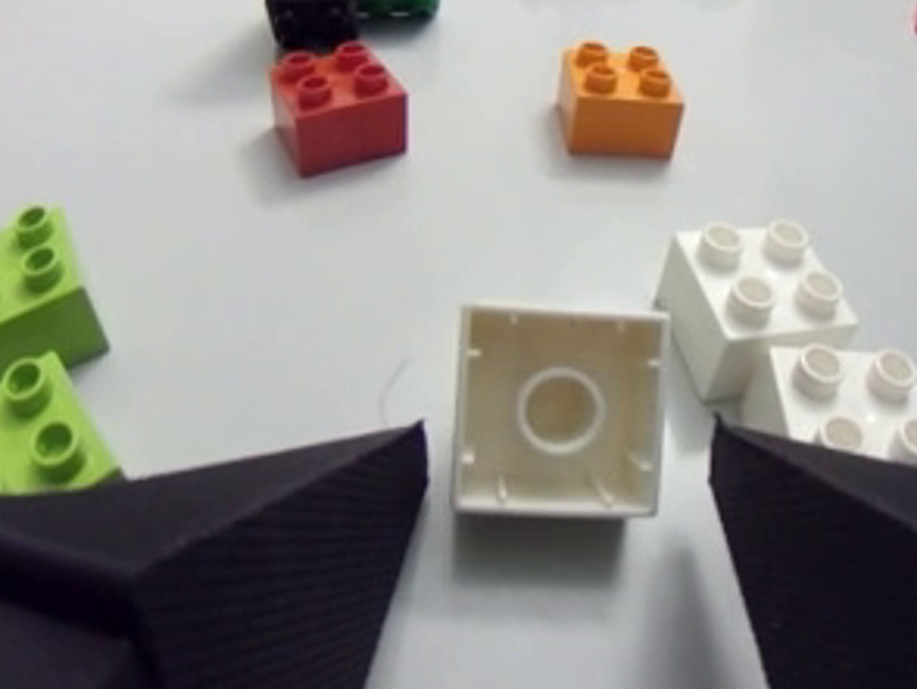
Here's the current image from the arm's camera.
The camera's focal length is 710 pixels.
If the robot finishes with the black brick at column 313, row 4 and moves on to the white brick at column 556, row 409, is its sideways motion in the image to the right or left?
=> right
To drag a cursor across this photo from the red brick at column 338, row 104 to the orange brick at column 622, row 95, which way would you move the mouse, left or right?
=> right
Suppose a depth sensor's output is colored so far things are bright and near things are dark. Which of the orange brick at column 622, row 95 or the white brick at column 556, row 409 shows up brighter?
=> the orange brick
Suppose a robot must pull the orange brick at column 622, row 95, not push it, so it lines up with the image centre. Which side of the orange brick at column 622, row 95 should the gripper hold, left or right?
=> left
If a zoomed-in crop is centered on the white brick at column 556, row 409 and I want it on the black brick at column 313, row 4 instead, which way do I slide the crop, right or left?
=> left
